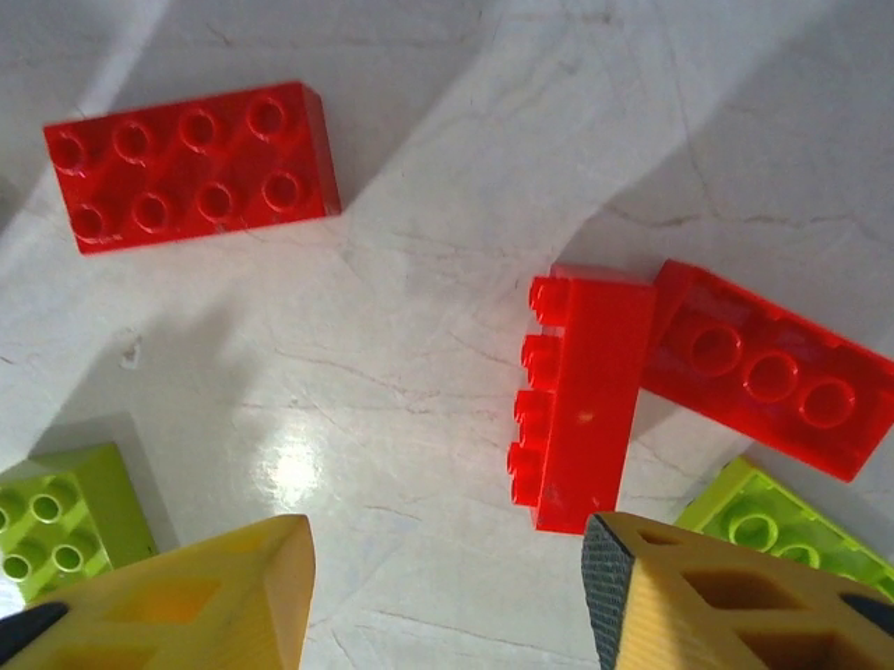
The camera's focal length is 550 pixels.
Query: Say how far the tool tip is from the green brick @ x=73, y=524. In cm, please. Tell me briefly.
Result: Estimated at 12.4 cm.
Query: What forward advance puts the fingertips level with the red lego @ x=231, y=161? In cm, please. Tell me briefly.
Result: Around 6.4 cm to go.
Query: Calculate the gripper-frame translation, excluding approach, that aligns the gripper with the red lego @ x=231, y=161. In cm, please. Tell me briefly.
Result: About 5.1 cm left and 5.3 cm up.
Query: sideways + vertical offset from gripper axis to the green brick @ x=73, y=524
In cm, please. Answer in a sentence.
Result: Move 10.6 cm left and 4.4 cm down.
